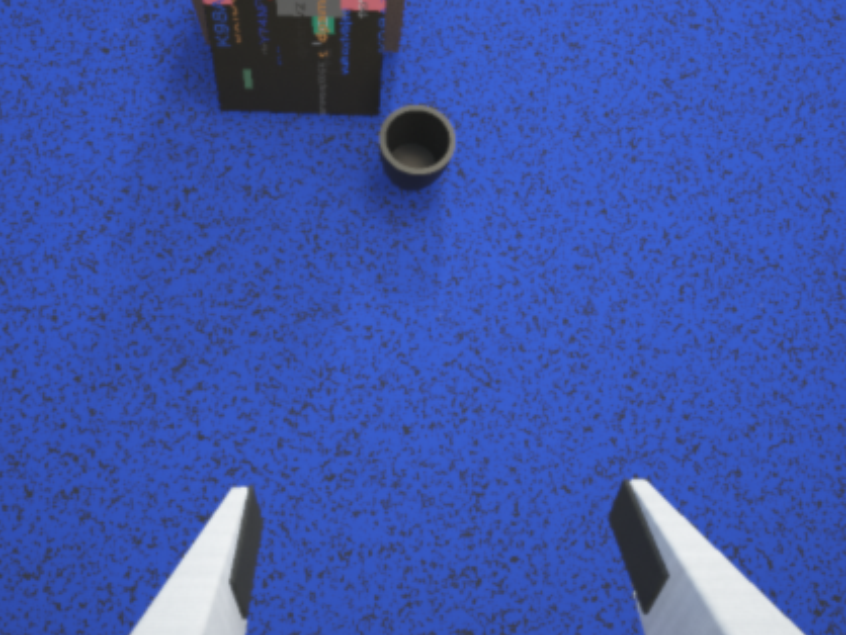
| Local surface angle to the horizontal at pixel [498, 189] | 0 degrees |
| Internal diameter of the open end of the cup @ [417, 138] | 0.039 metres |
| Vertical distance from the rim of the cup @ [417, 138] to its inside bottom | 0.031 metres |
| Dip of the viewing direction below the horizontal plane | 74 degrees |
